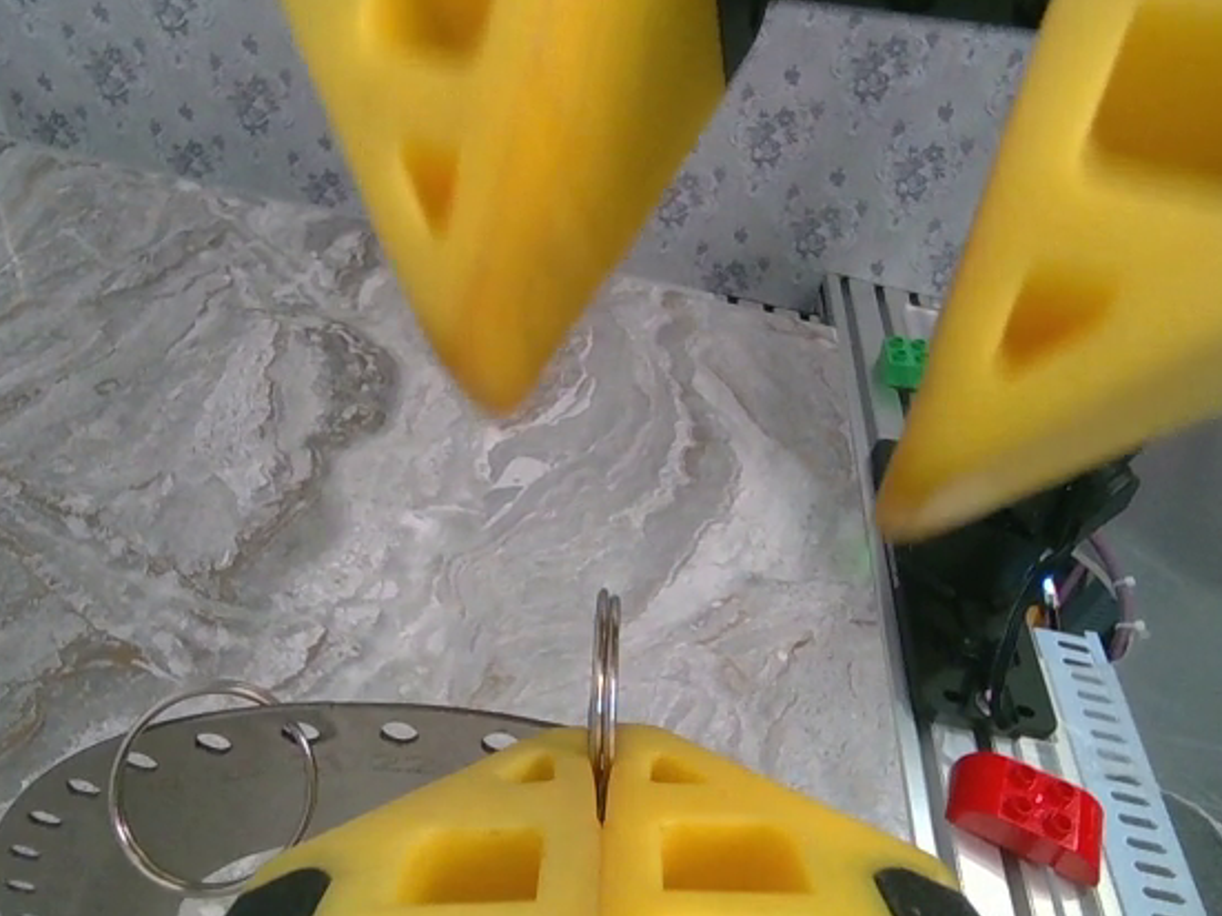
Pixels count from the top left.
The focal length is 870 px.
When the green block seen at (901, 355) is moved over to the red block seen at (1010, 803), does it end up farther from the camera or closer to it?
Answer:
Closer
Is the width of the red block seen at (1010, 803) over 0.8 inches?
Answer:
Yes
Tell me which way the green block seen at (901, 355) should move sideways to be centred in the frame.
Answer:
Left
